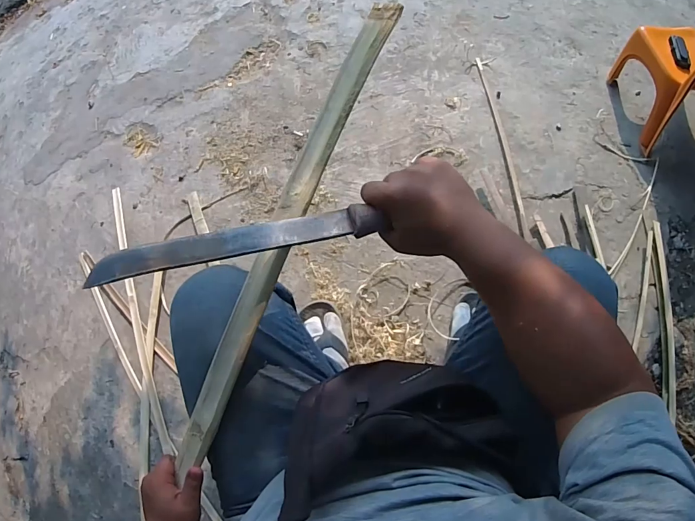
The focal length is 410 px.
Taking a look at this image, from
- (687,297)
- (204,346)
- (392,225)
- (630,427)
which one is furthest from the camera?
(687,297)

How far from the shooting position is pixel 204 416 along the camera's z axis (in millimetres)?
426

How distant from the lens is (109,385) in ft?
2.718

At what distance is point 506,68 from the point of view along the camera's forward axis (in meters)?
0.978

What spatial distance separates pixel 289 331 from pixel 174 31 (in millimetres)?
1247

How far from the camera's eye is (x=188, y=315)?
1.513 feet

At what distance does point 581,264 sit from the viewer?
41.8 cm

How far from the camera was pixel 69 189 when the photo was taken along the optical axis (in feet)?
3.235

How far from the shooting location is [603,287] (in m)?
0.419

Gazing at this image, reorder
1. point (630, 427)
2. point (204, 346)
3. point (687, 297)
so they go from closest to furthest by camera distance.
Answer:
point (630, 427) < point (204, 346) < point (687, 297)

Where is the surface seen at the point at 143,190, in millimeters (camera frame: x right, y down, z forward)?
(-532, -174, 966)

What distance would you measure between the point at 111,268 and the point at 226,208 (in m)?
0.594

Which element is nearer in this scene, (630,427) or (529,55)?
(630,427)

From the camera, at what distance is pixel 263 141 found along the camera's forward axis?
0.979 meters

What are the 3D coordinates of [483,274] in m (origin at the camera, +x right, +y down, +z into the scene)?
(0.123, 0.014, 0.361)

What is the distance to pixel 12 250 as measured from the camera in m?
0.936

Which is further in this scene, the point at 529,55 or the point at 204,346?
the point at 529,55

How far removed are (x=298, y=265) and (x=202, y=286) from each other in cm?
42.5

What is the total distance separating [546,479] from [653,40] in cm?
105.1

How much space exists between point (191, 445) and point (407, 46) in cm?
107.9

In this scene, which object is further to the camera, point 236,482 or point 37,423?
point 37,423

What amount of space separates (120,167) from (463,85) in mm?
961

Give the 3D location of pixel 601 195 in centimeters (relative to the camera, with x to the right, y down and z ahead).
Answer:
(60.4, -14.3, 83.6)
